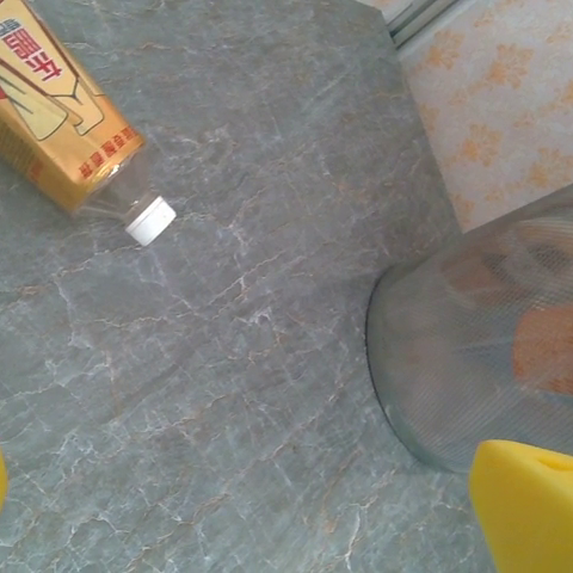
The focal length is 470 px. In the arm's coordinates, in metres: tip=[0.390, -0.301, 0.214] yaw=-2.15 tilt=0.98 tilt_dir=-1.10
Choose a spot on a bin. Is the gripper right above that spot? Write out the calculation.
Bin: at (451, 359)
Where the gripper would land: (17, 463)
Offset right in the image: about 0.297 m
Offset up in the image: about 0.074 m
Image right, in the arm's axes = (cos(yaw), sin(yaw)) = (cos(-2.15), sin(-2.15)) = (-0.547, -0.837)
Image up, in the arm's axes = (-sin(yaw), cos(yaw)) = (0.837, -0.547)
Move = offset right * image right + offset up * image up = 0.297 * (-0.547, -0.837) + 0.074 * (0.837, -0.547) = (-0.101, -0.289) m
Target = tip + move = (0.390, -0.301) + (-0.101, -0.289) = (0.289, -0.590) m
Distance to move = sqrt((-0.101)^2 + (-0.289)^2) = 0.306 m
Lined up (within 0.02 m)? 0.306 >= 0.02, so no
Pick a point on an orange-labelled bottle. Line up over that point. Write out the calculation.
Orange-labelled bottle: at (11, 84)
Where the gripper would land: (17, 463)
Offset right in the image: about -0.042 m
Offset up in the image: about 0.181 m
Image right, in the arm's axes = (cos(yaw), sin(yaw)) = (cos(-2.15), sin(-2.15)) = (-0.547, -0.837)
Image up, in the arm's axes = (-sin(yaw), cos(yaw)) = (0.837, -0.547)
Move = offset right * image right + offset up * image up = -0.042 * (-0.547, -0.837) + 0.181 * (0.837, -0.547) = (0.174, -0.064) m
Target = tip + move = (0.390, -0.301) + (0.174, -0.064) = (0.564, -0.365) m
Distance to move = sqrt(0.174^2 + (-0.064)^2) = 0.185 m
Lined up already (within 0.02 m)? 0.185 >= 0.02, so no
